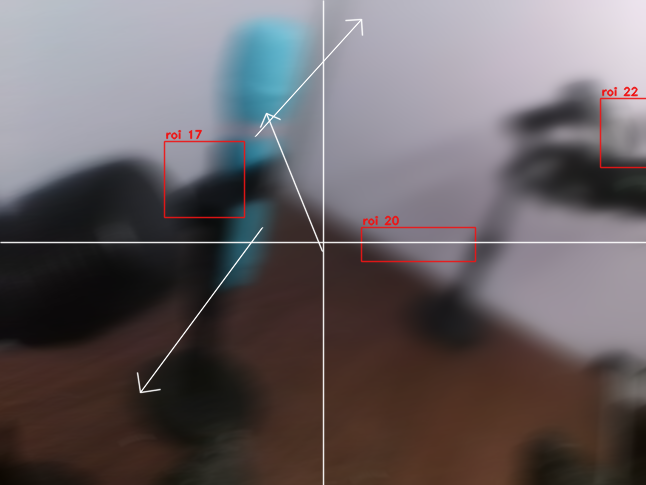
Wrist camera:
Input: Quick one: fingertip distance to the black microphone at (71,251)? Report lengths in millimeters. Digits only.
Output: 86
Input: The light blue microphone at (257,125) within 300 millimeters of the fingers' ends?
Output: Yes.
